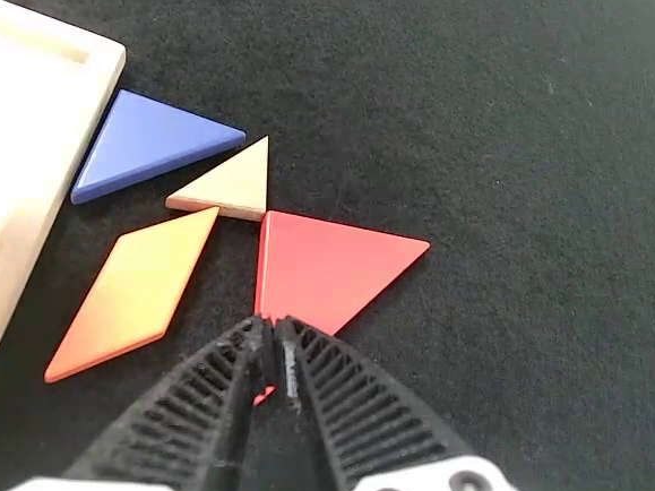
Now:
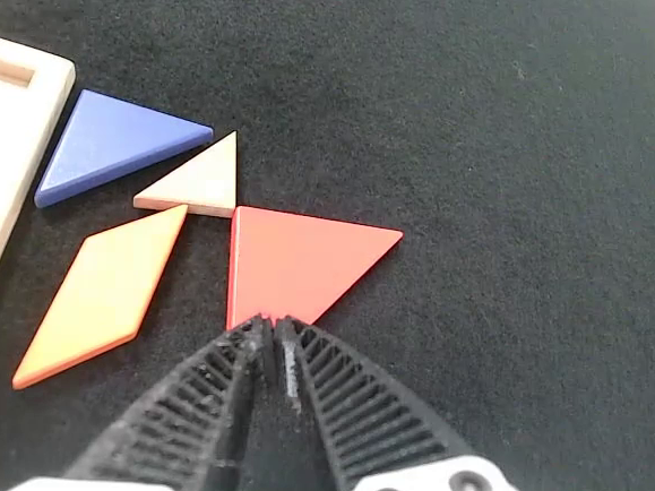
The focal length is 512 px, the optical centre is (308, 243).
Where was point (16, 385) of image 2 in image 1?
[47, 379]
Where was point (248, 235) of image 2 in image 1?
[277, 240]
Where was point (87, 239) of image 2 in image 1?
[120, 238]
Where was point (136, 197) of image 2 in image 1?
[169, 197]
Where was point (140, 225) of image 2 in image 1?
[172, 226]
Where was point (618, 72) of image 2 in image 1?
[648, 90]
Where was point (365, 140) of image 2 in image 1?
[394, 149]
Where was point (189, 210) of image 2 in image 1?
[220, 213]
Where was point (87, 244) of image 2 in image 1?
[120, 243]
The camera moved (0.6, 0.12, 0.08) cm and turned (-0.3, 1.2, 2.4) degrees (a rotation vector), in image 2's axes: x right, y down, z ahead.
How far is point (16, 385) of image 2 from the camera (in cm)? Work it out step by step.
Same point in image 1: (47, 379)
Lens distortion: small
Corrected for the turn = (47, 379) rotated by (0.3, -1.2, -2.4) degrees = (40, 389)
Disparity in x = 40 - 16 = 24 px
Pixels from centre = 40 - 308 = -268 px
Depth = (focal length * move right - pixels from centre * move ahead) / disparity = (512 * 0.6 - (-268) * 0.08) / 24 = (307.2 - (-21.44)) / 24 = 328.64 / 24 = 13.7 cm
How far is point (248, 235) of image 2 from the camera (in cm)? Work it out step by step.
Same point in image 1: (277, 240)
Lens distortion: small
Corrected for the turn = (277, 240) rotated by (0.3, -1.2, -2.4) degrees = (266, 239)
Disparity in x = 266 - 248 = 18 px
Pixels from centre = 266 - 308 = -42 px
Depth = (focal length * move right - pixels from centre * move ahead) / disparity = (512 * 0.6 - (-42) * 0.08) / 18 = (307.2 - (-3.36)) / 18 = 310.56 / 18 = 17.3 cm
